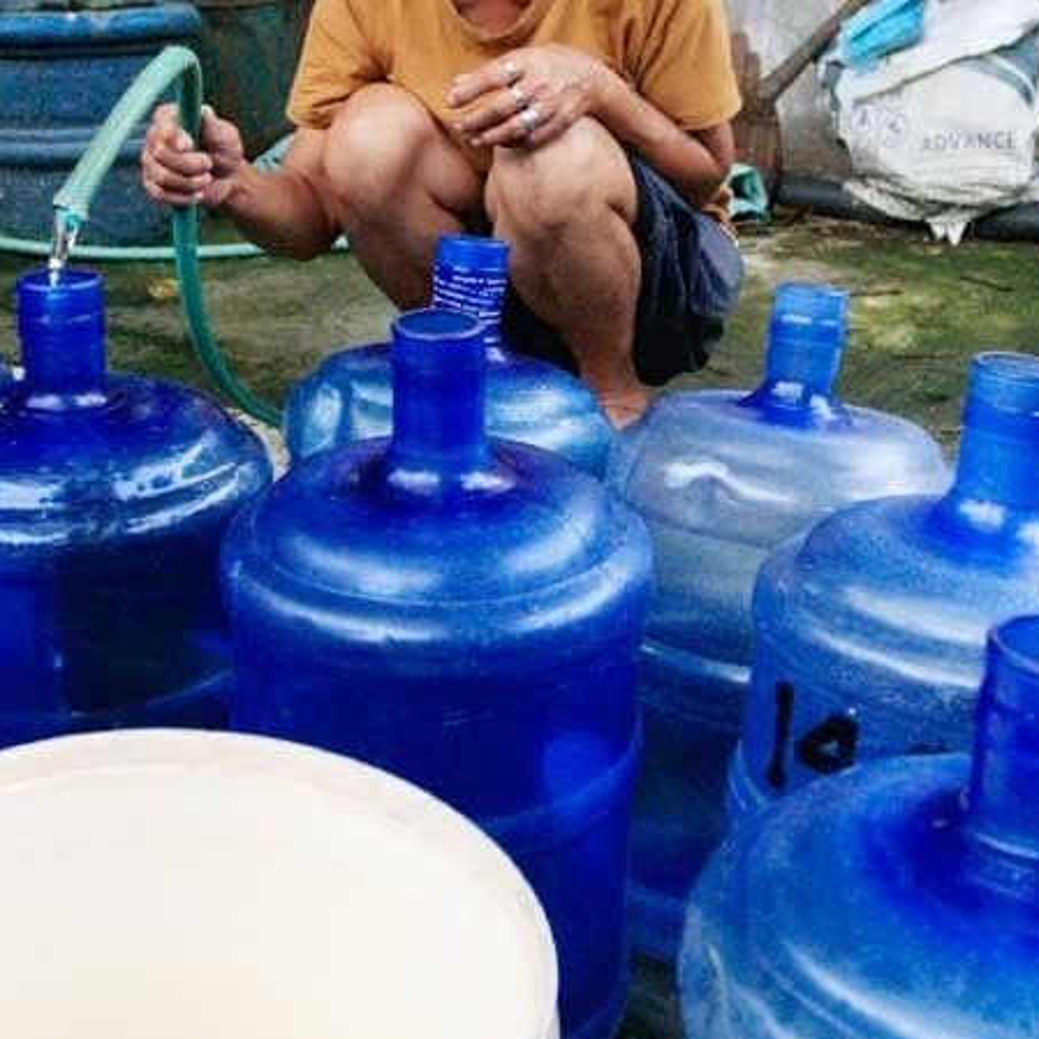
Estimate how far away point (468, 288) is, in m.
1.720
